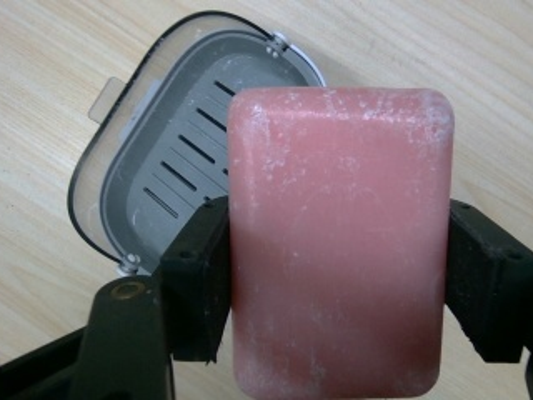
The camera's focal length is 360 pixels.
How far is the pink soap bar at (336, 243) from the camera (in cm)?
7.6
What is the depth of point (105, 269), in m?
0.218
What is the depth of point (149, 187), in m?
0.190
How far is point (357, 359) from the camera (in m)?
0.077
